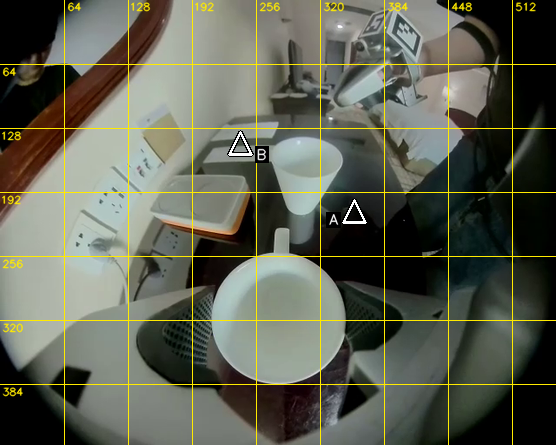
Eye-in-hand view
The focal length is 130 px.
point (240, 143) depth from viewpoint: 13.5 in
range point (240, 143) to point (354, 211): 13.6 in
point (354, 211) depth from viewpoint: 8.1 in
